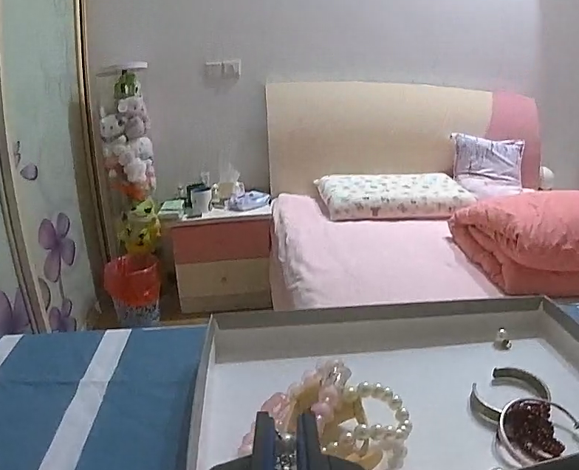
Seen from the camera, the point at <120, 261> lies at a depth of 2.0 m.
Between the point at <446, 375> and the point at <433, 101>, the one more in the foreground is the point at <446, 375>.
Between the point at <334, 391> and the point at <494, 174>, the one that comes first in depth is the point at <334, 391>.
